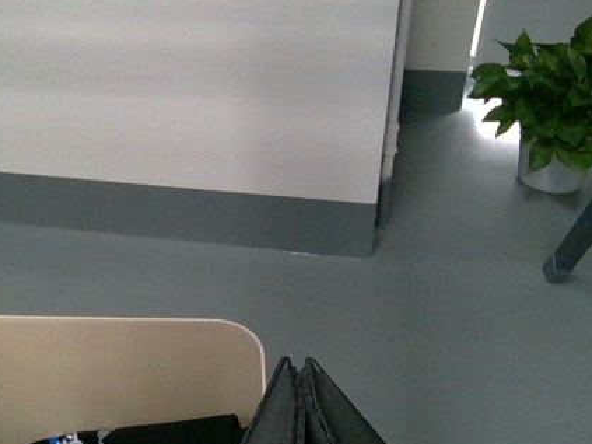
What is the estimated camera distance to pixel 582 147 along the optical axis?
3.811 feet

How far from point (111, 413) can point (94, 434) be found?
3.1cm

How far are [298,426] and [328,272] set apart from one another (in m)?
0.936

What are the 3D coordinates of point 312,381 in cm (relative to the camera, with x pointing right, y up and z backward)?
(0.3, -2.6, -9.0)

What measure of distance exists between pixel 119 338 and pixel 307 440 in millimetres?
498

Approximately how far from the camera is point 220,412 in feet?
1.935

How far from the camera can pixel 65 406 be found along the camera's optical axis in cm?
57.7

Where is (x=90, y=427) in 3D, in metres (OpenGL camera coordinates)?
(-0.230, -0.231, -0.593)

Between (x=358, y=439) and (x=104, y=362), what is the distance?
0.531 m

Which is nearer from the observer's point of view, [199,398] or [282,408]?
[282,408]

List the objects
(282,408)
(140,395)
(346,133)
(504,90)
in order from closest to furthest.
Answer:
(282,408) → (140,395) → (346,133) → (504,90)

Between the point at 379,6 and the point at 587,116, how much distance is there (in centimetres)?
58.5

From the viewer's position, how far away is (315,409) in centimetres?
8.2

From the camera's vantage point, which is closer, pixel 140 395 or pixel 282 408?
pixel 282 408

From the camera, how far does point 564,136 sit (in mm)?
1161

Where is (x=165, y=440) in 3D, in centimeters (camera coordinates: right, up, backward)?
(-13.7, -23.1, -56.7)

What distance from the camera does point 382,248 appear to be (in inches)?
42.89

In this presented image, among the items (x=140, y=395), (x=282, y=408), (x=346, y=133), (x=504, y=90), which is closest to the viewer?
(x=282, y=408)

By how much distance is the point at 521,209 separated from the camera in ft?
4.072

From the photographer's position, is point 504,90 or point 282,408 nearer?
point 282,408

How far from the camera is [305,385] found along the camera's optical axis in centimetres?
8.8

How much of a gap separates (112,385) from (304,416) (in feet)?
1.784

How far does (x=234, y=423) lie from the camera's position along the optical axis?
578 millimetres
